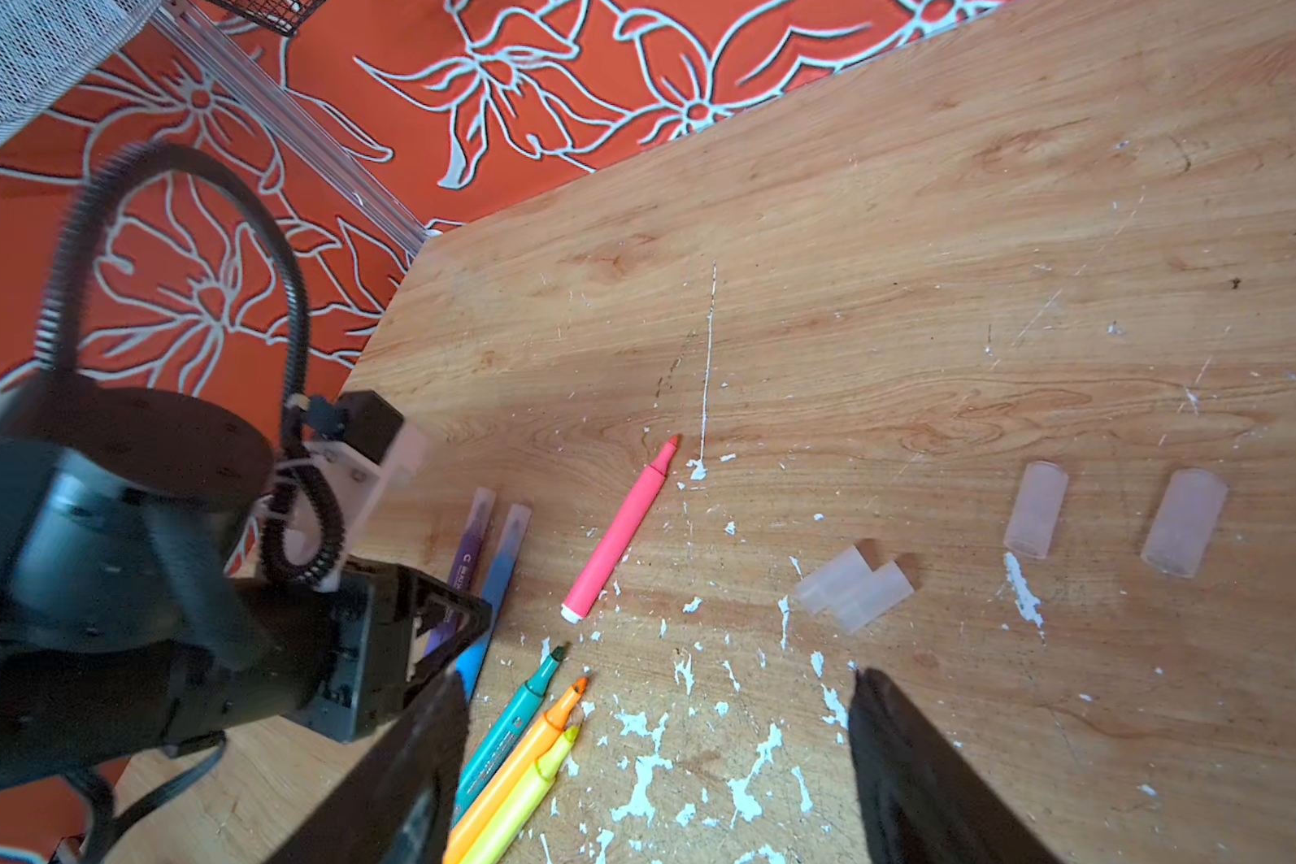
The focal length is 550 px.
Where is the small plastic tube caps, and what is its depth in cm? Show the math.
Pixel: (1033, 507)
Opposite edges: (1022, 555), (1049, 462)
Apparent span = √((1049 − 1022)² + (555 − 462)²) = 97 px
Actual span ≈ 4.0 cm
Distance from the camera = focal length × actual span ÷ apparent span = 550 × 4.0 ÷ 97 = 22.7 cm
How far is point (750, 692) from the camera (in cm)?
26.1
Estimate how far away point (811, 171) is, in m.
0.436
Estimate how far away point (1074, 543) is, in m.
0.225
